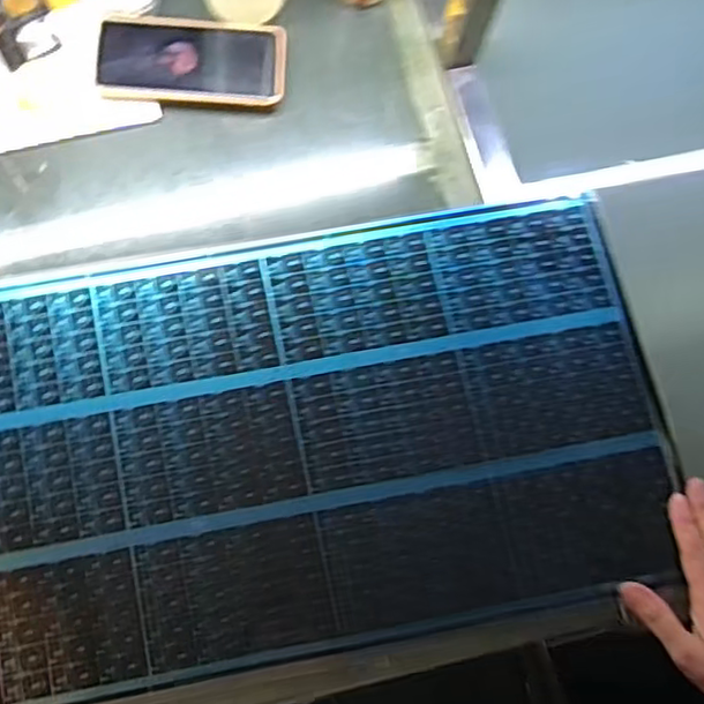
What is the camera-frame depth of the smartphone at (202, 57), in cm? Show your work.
Edges: (96, 56), (285, 71)
Real size across the view ≈ 16.8 cm
Apparent size = √((285 − 96)² + (71 − 56)²) = 190 px
Focal length ≈ 730 px
Depth = focal length × real size ÷ apparent size = 730 × 16.8 ÷ 190 = 64.5 cm
